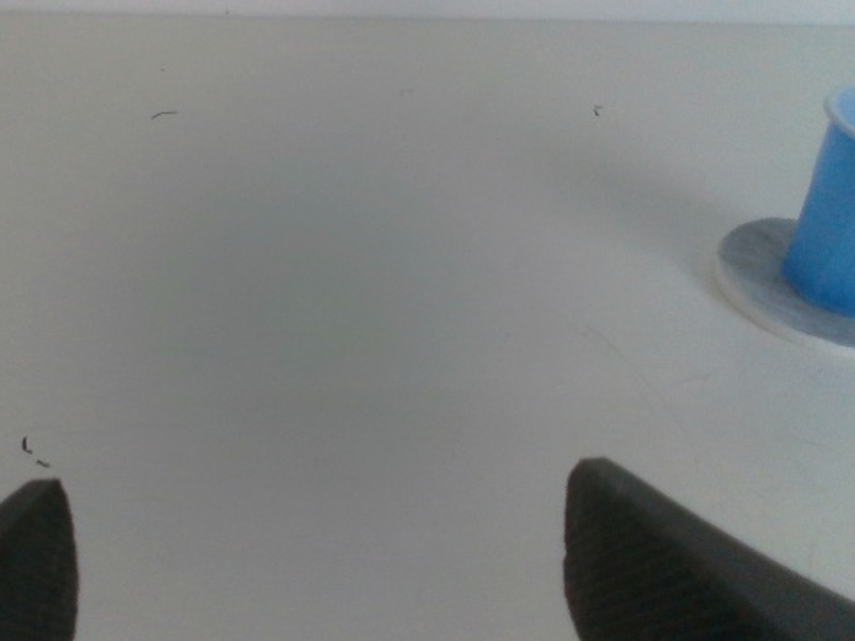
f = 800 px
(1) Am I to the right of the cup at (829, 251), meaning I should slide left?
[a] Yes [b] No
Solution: [b]
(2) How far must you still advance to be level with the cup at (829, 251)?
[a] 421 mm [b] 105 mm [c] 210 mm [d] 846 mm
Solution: [c]
